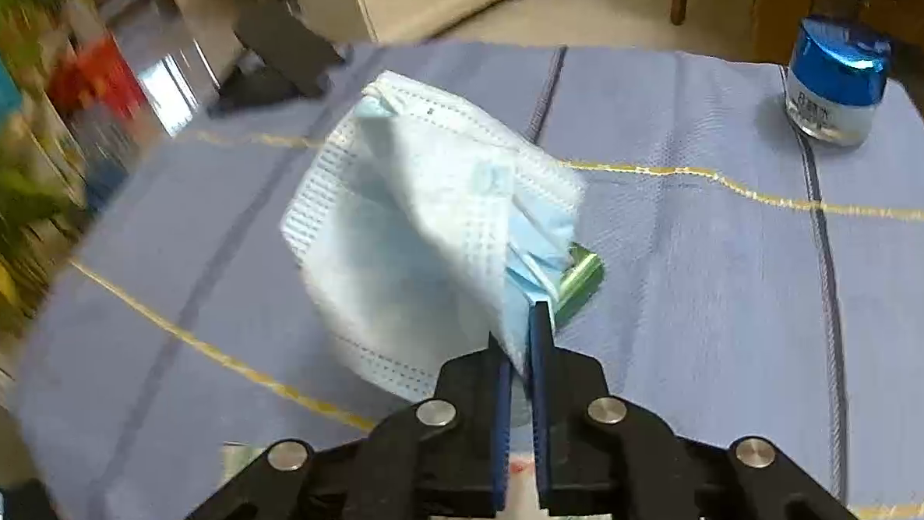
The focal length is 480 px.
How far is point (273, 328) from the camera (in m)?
0.208
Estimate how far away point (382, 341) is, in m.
0.121
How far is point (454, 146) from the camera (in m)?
0.121
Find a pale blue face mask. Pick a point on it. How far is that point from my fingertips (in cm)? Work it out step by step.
Where the fingertips would meet: at (520, 328), depth ≈ 12.9 cm
Pale blue face mask: at (430, 225), depth ≈ 10.8 cm
Ahead = object depth - fingertip depth = 10.8 - 12.9 = -2.1 cm
Right of the fingertips ≈ -2.1 cm
Down from the fingertips ≈ -3.0 cm
Straight-line distance = √(ahead² + right² + down²) = √((-2.1)² + (-2.1)² + (-3.0)²) = 4.2 cm
